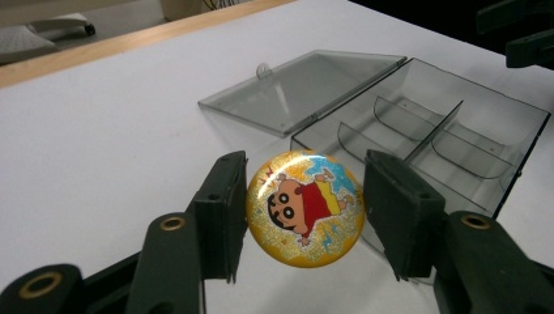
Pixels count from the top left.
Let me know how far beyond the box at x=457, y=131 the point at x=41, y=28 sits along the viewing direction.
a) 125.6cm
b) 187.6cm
a
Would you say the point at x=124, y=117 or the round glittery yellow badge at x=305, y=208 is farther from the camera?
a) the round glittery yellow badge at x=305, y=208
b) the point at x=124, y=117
b
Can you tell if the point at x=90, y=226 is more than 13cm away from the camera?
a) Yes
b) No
a
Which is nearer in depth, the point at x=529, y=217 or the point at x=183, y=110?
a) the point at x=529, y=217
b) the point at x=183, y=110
a
